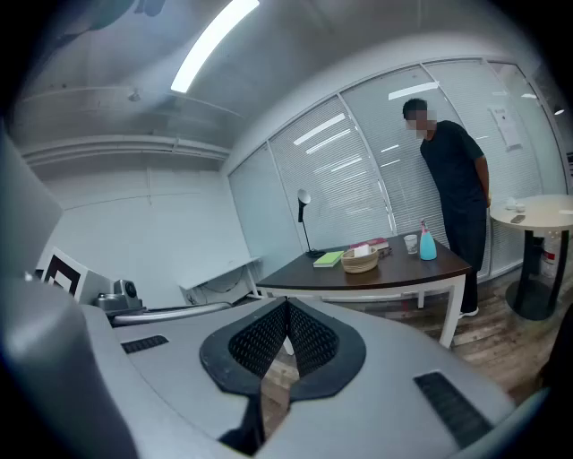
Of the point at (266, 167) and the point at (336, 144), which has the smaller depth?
The point at (336, 144).
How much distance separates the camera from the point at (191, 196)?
1.92 m.
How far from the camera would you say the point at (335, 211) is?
1.39 m.
